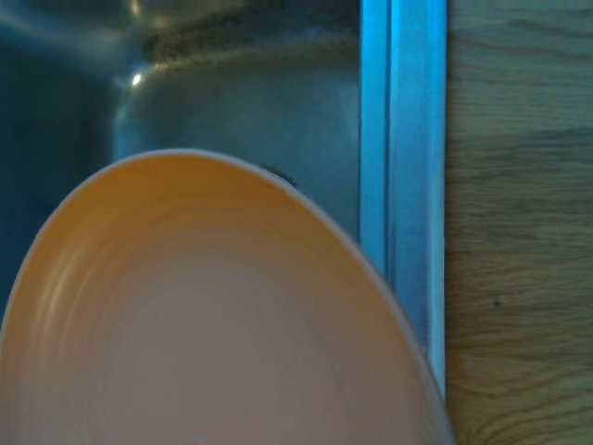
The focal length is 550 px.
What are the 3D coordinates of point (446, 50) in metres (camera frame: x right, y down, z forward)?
(0.068, -0.084, 0.269)

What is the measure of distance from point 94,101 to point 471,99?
263mm

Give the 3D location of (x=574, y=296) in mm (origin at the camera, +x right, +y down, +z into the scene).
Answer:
(119, 31, 246)

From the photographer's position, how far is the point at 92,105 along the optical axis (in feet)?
1.299

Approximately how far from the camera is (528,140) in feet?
0.838

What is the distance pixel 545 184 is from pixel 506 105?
4.1 centimetres

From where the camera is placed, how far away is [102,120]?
0.398 m

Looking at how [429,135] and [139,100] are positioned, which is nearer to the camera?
[429,135]

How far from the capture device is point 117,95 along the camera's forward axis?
0.394 metres

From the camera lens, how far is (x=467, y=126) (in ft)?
0.878

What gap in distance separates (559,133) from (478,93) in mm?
41

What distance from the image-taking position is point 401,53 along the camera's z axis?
0.272 m

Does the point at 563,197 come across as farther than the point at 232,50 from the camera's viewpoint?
No

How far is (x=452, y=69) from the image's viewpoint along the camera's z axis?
0.888ft

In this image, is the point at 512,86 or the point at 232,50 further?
the point at 232,50

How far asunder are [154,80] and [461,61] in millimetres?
213

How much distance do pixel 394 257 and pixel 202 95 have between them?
176mm

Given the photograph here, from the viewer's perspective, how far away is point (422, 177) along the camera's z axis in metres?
0.267

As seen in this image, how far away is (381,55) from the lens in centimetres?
27.9

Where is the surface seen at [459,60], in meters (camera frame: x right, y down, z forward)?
(0.075, -0.080, 0.270)

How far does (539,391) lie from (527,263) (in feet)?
0.189
